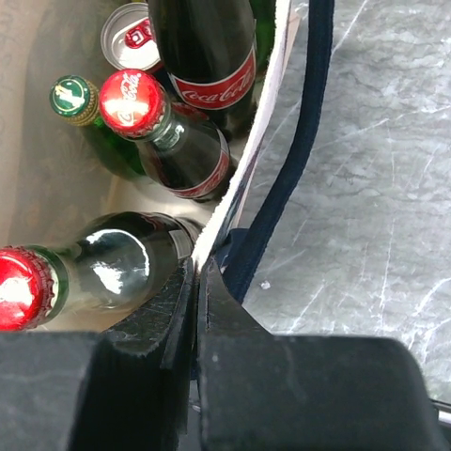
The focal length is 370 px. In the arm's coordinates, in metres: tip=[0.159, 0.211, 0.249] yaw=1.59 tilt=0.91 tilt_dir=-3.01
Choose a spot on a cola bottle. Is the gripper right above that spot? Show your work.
Cola bottle: pixel (203, 37)
Spot straight below the gripper: (243, 246)
Error right in the picture ≈ -0.005 m
Error up in the picture ≈ 0.114 m
Picture right, in the arm's axes = (cos(yaw), sin(yaw)) = (cos(1.59), sin(1.59)) = (-0.019, 1.000)
Picture up, in the arm's axes = (-sin(yaw), cos(yaw)) = (-1.000, -0.019)
Move = error right × picture right + error up × picture up = -0.005 × (-0.019, 1.000) + 0.114 × (-1.000, -0.019) = (-0.114, -0.007) m
New position = tip + move = (0.159, 0.211) + (-0.114, -0.007) = (0.045, 0.204) m
Distance to move = √((-0.114)² + (-0.007)²) = 0.114 m
Lined up (within 0.02 m)? 0.114 ≥ 0.02, so no
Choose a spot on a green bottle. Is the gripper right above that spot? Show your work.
Green bottle: pixel (74, 96)
Spot straight below the gripper: (243, 246)
Error right in the picture ≈ -0.083 m
Error up in the picture ≈ 0.094 m
Picture right, in the arm's axes = (cos(yaw), sin(yaw)) = (cos(1.59), sin(1.59)) = (-0.019, 1.000)
Picture up, in the arm's axes = (-sin(yaw), cos(yaw)) = (-1.000, -0.019)
Move = error right × picture right + error up × picture up = -0.083 × (-0.019, 1.000) + 0.094 × (-1.000, -0.019) = (-0.092, -0.085) m
New position = tip + move = (0.159, 0.211) + (-0.092, -0.085) = (0.067, 0.126) m
Distance to move = √((-0.092)² + (-0.085)²) = 0.125 m
Lined up (within 0.02 m)? 0.125 ≥ 0.02, so no
